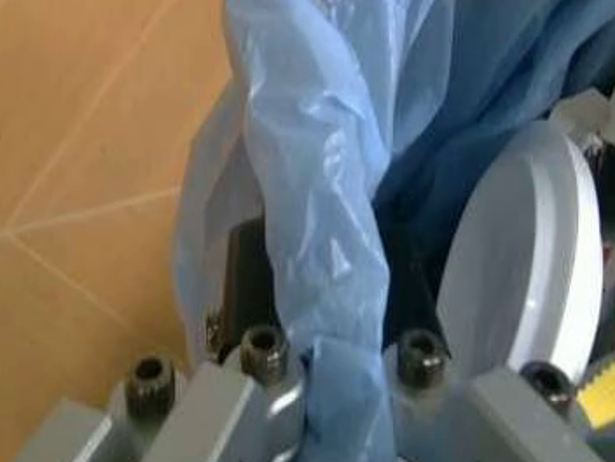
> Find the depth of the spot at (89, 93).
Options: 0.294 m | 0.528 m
0.528 m
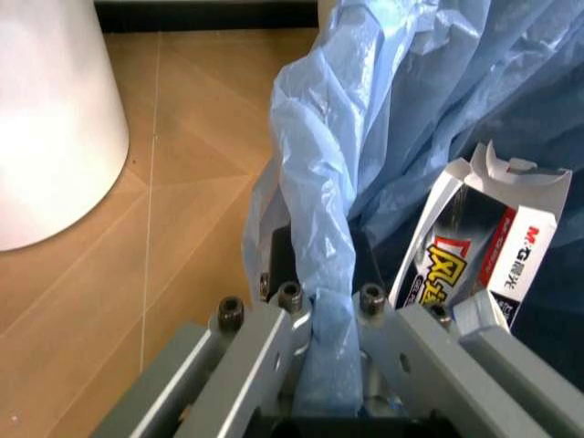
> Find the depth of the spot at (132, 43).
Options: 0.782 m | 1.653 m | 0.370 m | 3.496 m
0.782 m
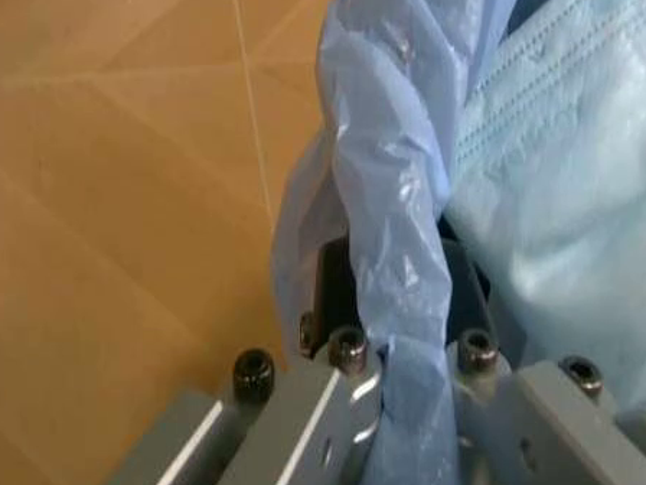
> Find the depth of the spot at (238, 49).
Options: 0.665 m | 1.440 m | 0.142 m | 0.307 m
0.665 m
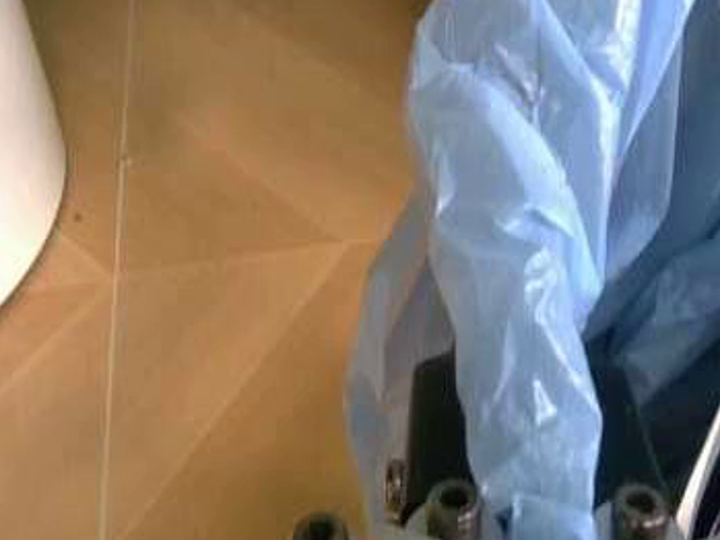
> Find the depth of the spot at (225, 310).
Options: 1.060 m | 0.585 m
0.585 m
